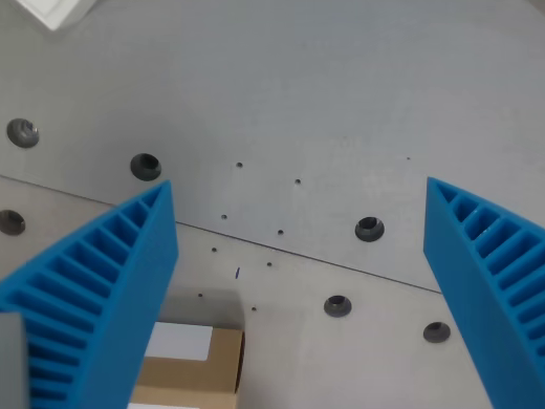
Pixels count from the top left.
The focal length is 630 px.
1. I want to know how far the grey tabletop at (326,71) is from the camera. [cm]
around 34.6 cm
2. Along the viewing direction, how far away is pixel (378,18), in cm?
around 33.2 cm
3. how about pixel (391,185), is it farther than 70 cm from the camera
no
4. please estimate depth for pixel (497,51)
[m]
around 0.338 m
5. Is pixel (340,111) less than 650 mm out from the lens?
yes
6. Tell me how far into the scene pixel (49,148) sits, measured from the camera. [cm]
around 37.3 cm
